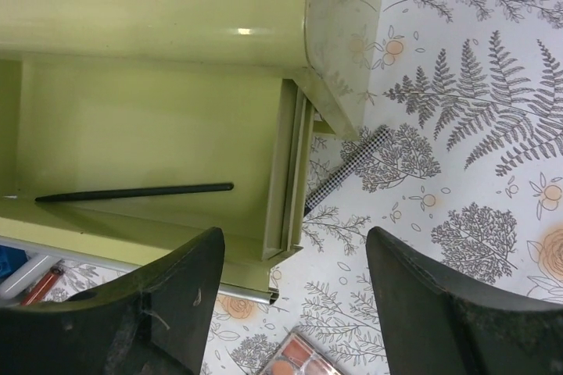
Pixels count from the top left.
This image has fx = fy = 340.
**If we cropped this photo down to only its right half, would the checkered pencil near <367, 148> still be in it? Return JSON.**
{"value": "yes"}

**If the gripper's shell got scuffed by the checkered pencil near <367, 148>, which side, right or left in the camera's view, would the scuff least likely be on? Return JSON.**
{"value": "left"}

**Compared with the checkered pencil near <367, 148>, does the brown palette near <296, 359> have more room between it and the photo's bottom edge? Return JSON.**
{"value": "no"}

